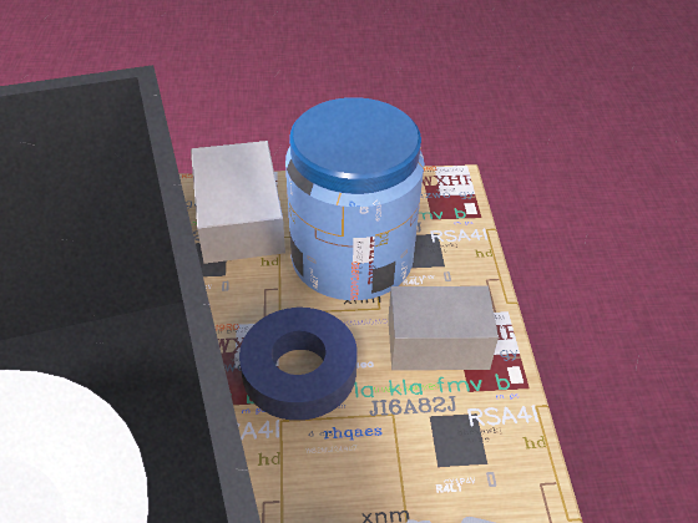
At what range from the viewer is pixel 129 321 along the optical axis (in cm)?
46.8

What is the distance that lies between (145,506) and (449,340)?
0.221 m

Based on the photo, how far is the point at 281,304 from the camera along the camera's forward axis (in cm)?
48.4

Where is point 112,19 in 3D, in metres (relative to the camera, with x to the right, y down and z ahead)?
(-0.642, -0.659, 2.029)

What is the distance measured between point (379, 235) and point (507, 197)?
116.5cm

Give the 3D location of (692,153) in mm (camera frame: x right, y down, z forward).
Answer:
(784, -246, 1668)

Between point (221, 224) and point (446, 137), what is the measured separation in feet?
4.180

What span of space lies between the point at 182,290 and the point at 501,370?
0.246 meters

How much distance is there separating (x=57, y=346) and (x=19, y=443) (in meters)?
0.181

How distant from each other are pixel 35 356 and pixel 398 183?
24.2 cm

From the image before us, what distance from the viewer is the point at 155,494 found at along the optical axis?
0.389 metres

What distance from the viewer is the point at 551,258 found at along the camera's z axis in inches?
56.42

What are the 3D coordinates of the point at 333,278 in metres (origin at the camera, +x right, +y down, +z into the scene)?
(-0.010, 0.011, 0.467)

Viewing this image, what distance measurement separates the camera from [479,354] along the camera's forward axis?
0.438 m

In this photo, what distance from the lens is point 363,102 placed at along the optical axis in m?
0.455

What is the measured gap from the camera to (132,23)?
79.42 inches

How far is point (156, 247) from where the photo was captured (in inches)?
17.34

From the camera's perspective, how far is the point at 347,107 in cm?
45.2
